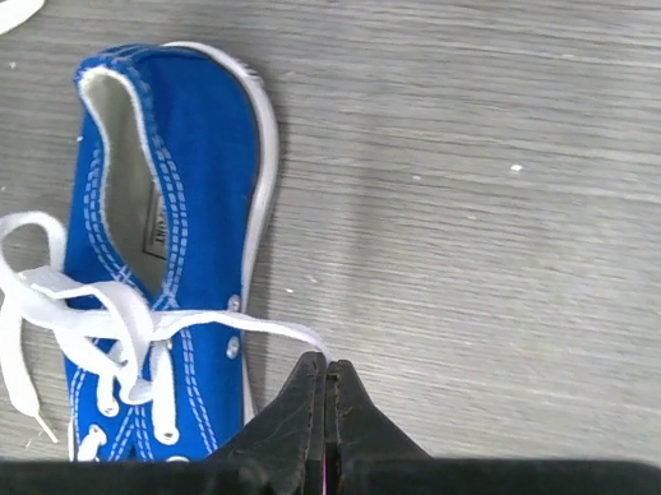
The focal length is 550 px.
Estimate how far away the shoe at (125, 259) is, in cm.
19.3
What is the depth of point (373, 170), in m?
0.217
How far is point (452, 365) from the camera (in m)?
0.237
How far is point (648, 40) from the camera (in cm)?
18.7
